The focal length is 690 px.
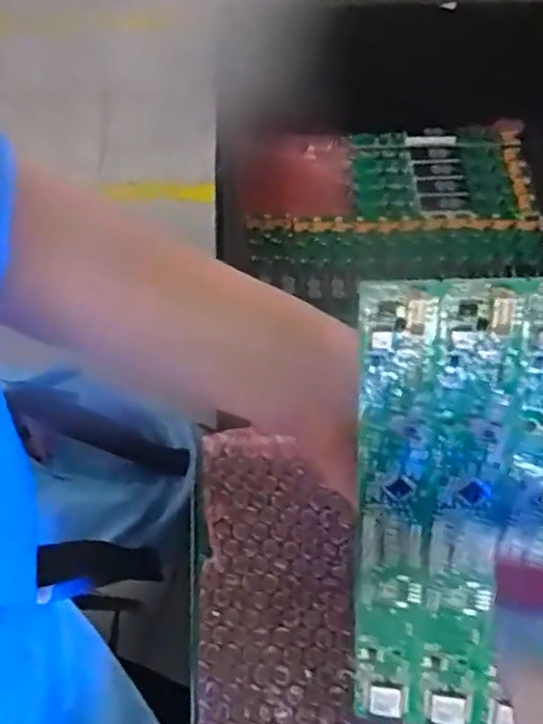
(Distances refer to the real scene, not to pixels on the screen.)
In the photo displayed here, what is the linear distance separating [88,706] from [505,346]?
1.107ft

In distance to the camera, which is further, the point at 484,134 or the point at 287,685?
the point at 484,134

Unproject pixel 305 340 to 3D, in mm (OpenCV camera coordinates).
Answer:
(12, -7, 308)

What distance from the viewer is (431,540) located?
27.7cm

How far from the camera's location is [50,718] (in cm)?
40.0

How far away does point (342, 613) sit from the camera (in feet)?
1.286

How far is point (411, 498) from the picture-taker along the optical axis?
27.1 centimetres

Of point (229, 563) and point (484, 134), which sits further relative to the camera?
point (484, 134)

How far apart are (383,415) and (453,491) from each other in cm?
3.9

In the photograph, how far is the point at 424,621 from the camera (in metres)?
0.291

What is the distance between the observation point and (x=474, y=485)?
10.40 inches

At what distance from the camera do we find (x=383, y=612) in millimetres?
293

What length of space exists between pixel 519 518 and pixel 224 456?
19.5 centimetres

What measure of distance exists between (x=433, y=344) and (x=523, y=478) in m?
0.060

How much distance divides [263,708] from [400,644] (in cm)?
11.0

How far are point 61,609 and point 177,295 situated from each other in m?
0.217

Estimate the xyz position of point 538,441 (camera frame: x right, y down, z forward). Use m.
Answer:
(0.089, 0.029, 0.254)

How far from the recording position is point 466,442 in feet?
0.849

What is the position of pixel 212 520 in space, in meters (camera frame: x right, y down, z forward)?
(-0.038, 0.095, 0.401)

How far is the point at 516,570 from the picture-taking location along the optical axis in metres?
0.266
